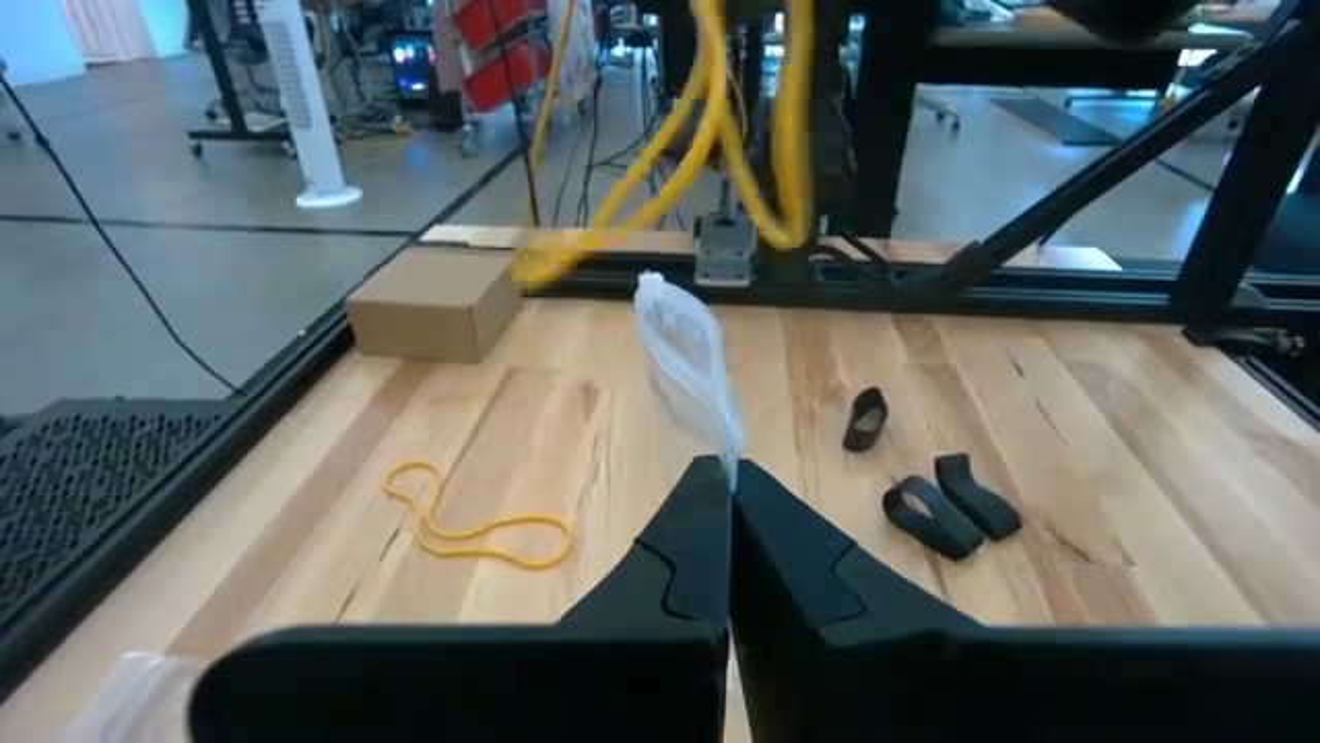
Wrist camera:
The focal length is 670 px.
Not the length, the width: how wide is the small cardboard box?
Around 13.2 cm, I'd say.

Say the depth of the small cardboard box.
It's 51.1 cm away.

